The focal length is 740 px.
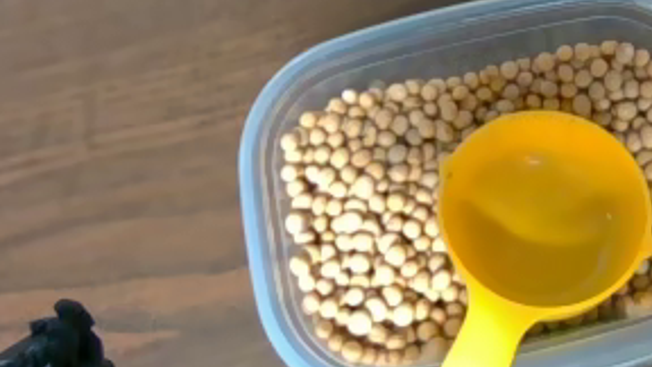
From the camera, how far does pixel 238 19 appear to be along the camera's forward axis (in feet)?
1.096

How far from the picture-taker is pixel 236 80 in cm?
32.7

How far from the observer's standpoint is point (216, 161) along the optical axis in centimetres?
32.1

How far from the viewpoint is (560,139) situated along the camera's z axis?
22.8cm

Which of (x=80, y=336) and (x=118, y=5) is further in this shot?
(x=118, y=5)

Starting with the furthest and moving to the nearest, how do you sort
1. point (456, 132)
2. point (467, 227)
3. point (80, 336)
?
point (456, 132) > point (467, 227) > point (80, 336)

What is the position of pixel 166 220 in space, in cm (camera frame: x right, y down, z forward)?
(-6.3, 1.4, 32.0)

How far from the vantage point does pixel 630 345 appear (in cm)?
20.3

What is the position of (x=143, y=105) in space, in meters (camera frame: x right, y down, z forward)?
(-0.077, -0.035, 0.334)

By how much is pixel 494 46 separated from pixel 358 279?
0.090 meters

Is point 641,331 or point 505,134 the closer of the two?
point 641,331

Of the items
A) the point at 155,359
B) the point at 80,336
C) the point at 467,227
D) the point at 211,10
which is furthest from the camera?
the point at 211,10

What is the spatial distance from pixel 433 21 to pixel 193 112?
0.131 m

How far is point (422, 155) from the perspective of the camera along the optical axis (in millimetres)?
252

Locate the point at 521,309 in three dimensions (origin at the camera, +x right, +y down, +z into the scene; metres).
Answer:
(0.055, 0.035, 0.206)

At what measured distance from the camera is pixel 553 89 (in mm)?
251

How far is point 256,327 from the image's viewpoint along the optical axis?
302 mm

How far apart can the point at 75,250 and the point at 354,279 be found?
0.138 meters

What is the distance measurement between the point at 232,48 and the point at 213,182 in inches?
2.37

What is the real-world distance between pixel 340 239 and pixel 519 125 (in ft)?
0.225

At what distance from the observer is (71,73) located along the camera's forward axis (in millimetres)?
344

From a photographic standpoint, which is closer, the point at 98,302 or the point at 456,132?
the point at 456,132
